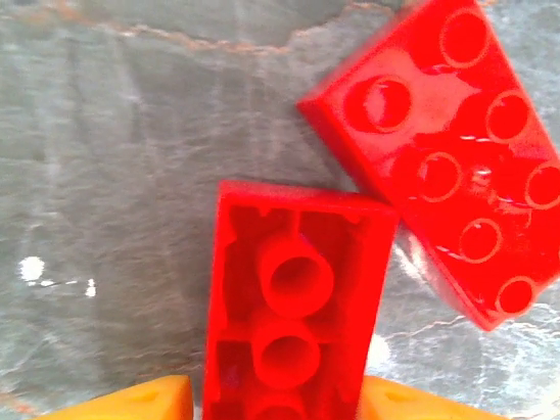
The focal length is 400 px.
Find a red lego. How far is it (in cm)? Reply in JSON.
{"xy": [300, 260], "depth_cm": 7.6}
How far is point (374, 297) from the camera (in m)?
0.07
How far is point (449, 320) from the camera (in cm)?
10.8
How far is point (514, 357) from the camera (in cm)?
11.5
